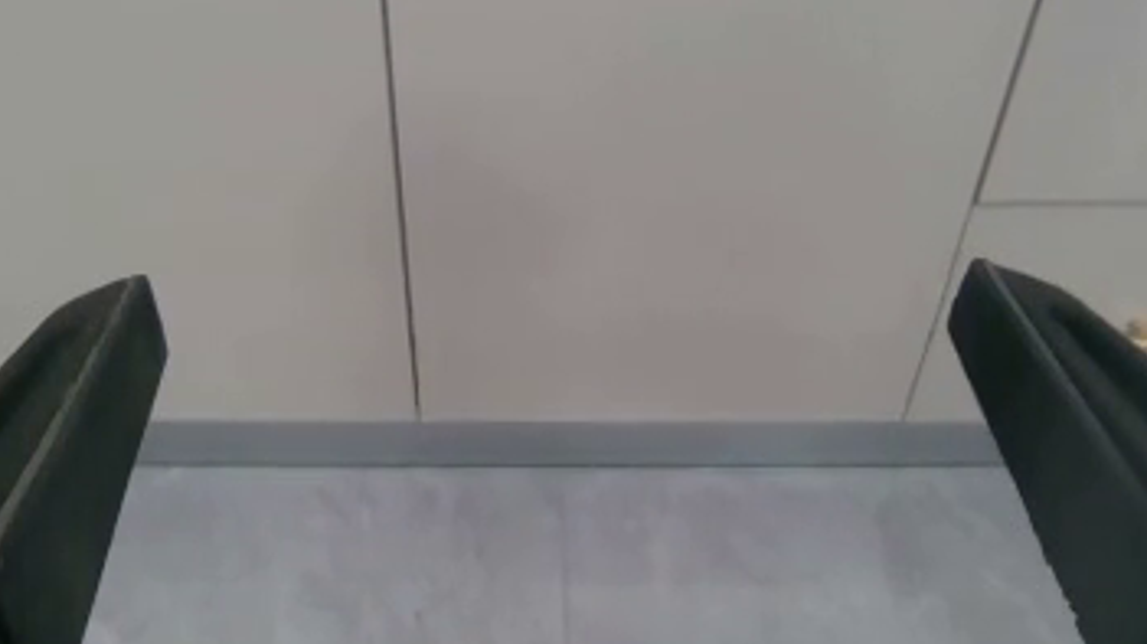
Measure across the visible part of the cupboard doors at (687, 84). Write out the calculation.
Physical size ≈ 40.3 cm
Opposite edges: (397, 84), (1004, 84)
Size in pixels = 1004 - 397 = 607 px
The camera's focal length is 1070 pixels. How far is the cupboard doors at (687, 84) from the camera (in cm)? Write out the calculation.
Depth = focal length × physical size / size in pixels = 1070 × 40.3 / 607 = 71.0 cm
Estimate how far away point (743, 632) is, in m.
0.88
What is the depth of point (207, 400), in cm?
89.3
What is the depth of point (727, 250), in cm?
79.4
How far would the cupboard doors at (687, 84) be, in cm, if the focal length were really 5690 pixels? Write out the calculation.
Depth = focal length × physical size / size in pixels = 5690 × 40.3 / 607 = 377.8 cm
